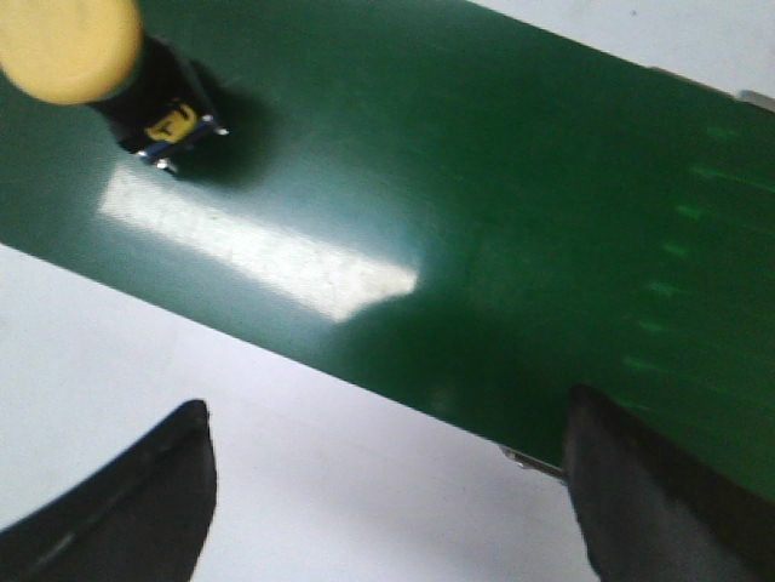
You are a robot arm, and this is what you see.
**Question:** am i left of the yellow cap
Write 1 for yes and 0 for no.
**Answer:** 0

**Question:** If we only count the gripper's forward direction, how far is the yellow cap from the fingertips?
**Answer:** approximately 0.050 m

**Question:** Is it an upward or downward move in the gripper's image to point at the yellow cap?
**Answer:** up

